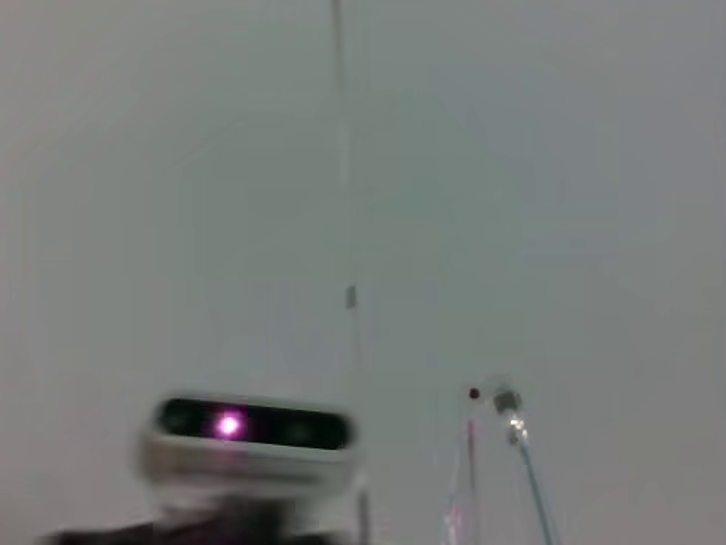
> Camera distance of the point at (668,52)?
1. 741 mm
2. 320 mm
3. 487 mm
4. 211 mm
1
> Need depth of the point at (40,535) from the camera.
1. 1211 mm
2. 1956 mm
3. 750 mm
3
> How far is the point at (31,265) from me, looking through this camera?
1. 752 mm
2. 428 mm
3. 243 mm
1
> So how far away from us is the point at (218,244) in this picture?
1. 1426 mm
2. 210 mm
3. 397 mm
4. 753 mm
4
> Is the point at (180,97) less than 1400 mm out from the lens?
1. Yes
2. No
1
